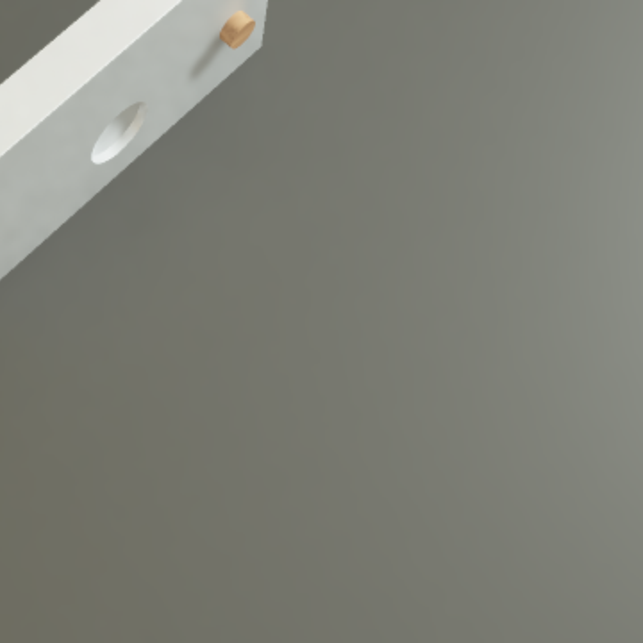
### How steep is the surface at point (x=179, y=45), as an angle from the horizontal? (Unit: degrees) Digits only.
90

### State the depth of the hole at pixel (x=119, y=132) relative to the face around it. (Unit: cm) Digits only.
0.5

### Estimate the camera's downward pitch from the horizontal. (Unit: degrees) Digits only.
68

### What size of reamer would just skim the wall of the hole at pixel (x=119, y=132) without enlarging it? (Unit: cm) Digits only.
3.6

